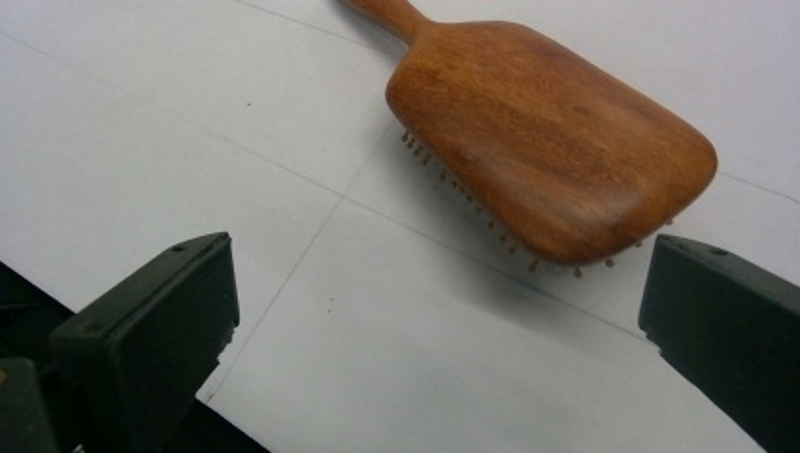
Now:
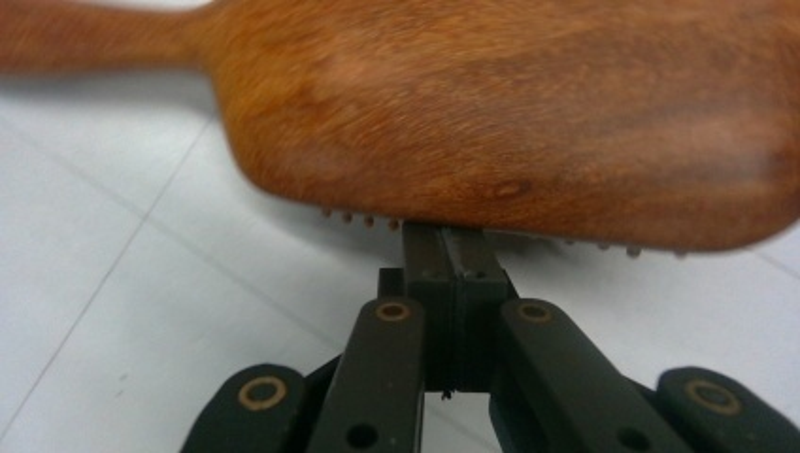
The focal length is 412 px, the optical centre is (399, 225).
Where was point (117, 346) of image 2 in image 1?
[323, 281]
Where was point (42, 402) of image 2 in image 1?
[268, 325]
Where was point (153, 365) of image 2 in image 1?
[350, 292]
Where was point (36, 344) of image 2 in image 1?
[265, 284]
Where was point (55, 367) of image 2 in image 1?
[278, 299]
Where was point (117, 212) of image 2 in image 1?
[321, 197]
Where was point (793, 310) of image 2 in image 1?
[784, 220]
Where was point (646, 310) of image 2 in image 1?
[686, 228]
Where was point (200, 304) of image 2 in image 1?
[382, 249]
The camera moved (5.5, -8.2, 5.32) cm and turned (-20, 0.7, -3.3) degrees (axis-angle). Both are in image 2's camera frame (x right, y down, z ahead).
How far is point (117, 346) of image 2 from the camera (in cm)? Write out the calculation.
Match in image 1: (323, 281)
Lens distortion: small
Without the rotation = (323, 281) rotated by (20, -0.7, 3.3) degrees = (318, 131)
Shift in y = 131 − 346 = -215 px
Pixels from centre = 131 − 225 = -94 px
Depth = (focal length × move down − pixels from centre × move ahead) / shift = (412 × (-8.2) − (-94) × 5.32) / (-215) = (-3378.4 − (-500.08)) / (-215) = -2878.32 / (-215) = 13.4 cm
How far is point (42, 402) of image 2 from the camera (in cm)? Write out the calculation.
Match in image 1: (268, 325)
Lens distortion: small
Without the rotation = (268, 325) rotated by (20, -0.7, 3.3) degrees = (264, 172)
Shift in y = 172 − 402 = -230 px
Pixels from centre = 172 − 225 = -53 px
Depth = (focal length × move down − pixels from centre × move ahead) / shift = (412 × (-8.2) − (-53) × 5.32) / (-230) = (-3378.4 − (-281.96)) / (-230) = -3096.44 / (-230) = 13.5 cm
